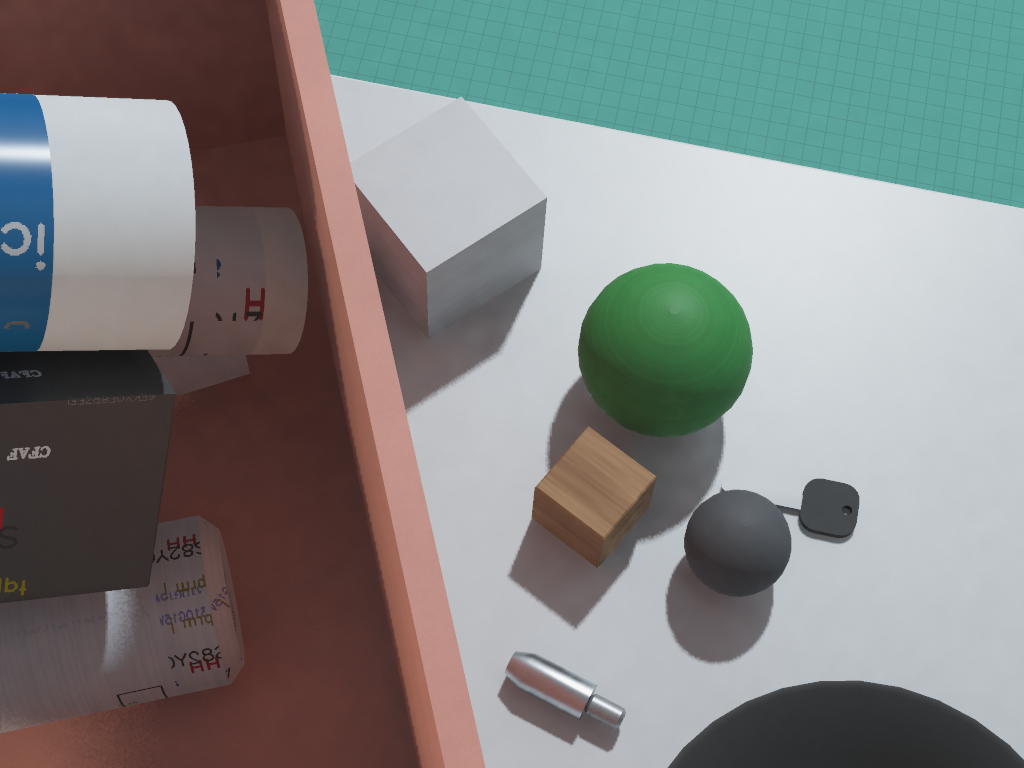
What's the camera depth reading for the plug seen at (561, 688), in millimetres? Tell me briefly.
Seen from the camera, the plug seen at (561, 688) lies at a depth of 660 mm.
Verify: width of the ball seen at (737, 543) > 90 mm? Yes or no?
no
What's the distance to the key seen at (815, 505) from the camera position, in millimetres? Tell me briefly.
In this image, the depth of the key seen at (815, 505) is roughly 704 mm.
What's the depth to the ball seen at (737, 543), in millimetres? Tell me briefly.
Measured from the camera, the ball seen at (737, 543) is 659 mm away.
